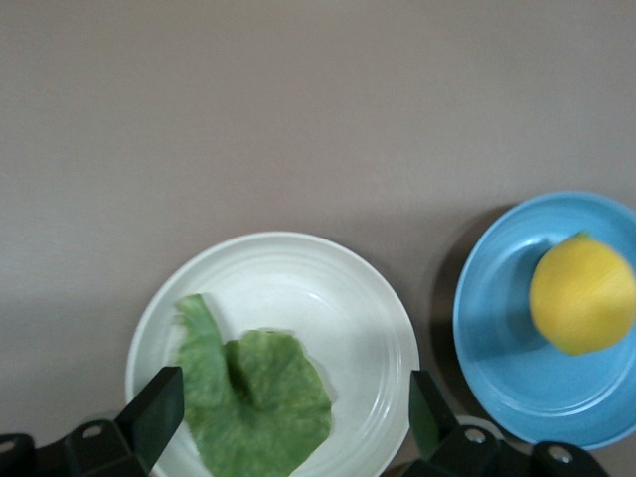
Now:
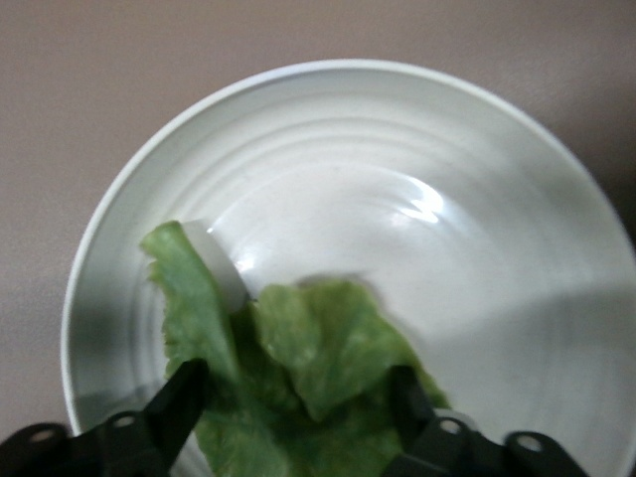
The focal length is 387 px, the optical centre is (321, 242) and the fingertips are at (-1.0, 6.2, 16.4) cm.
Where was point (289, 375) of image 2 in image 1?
[251, 379]
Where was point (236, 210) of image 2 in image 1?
[232, 290]
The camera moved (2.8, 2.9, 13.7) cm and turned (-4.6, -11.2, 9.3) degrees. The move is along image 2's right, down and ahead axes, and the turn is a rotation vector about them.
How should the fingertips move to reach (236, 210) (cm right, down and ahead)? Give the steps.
Same point in image 1: (232, 290)
Lens distortion: small
Corrected for the turn = (232, 290) rotated by (4.6, 11.2, -9.3) degrees = (315, 265)
Parallax in x = 315 − 236 = 79 px
Pixels from centre = 315 − 321 = -6 px
Depth = (focal length × move right − pixels from centre × move ahead) / parallax = (387 × 2.8 − (-6) × 13.7) / 79 = (1083.6 − (-82.2)) / 79 = 1165.8 / 79 = 14.8 cm
Right of the camera = (x − centre x) × depth / focal length = (236 − 321) × 14.8 / 387 = -3.3 cm
Down from the camera = (y − centre y) × depth / focal length = (210 − 242) × 14.8 / 387 = -1.2 cm
Offset = (right, down, depth) − fingertips = (-3.3, -1.2, 14.8) − (-1.0, 6.2, 16.4) = (-2.3, -7.4, -1.6) cm
Between the fingers? no
